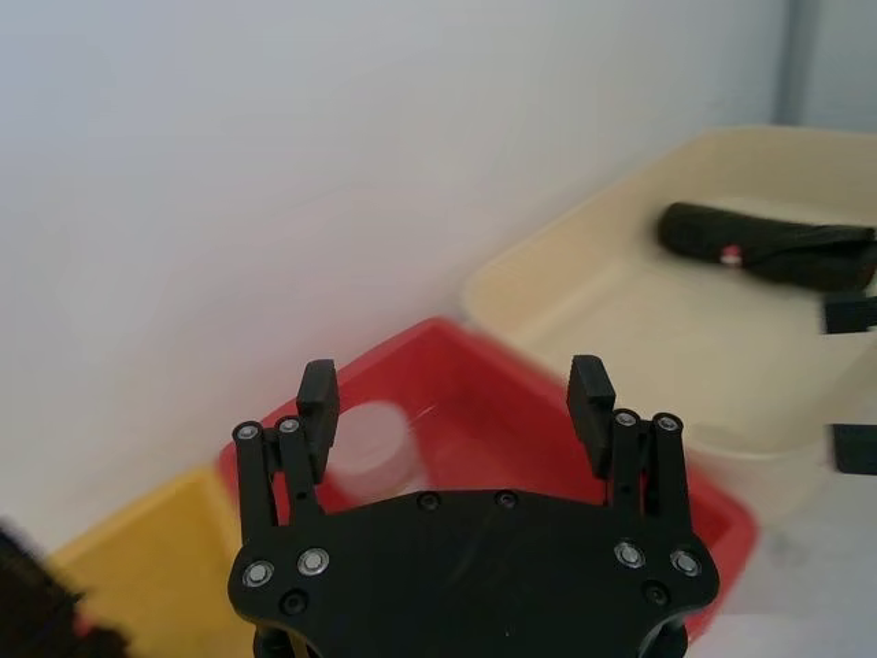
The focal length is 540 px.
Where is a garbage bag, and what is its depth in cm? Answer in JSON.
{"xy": [769, 246], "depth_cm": 46.4}
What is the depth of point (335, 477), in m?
0.291
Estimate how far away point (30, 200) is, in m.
0.278
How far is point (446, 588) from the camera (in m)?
0.100
